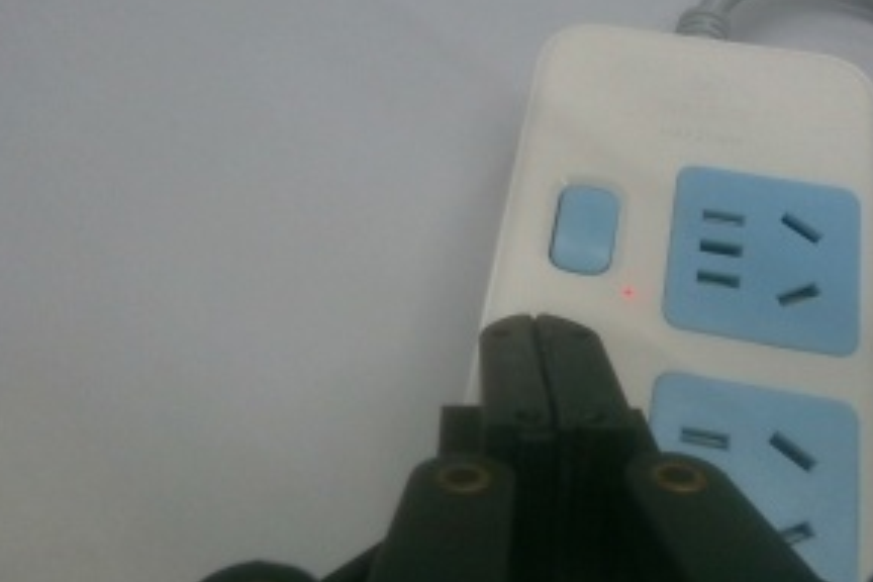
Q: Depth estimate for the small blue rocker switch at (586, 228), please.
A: About 12.4 cm
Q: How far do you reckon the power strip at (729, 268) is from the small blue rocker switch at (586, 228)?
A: About 2.7 cm
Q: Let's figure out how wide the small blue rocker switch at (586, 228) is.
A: About 1.1 cm
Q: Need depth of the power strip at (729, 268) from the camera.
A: About 12.0 cm
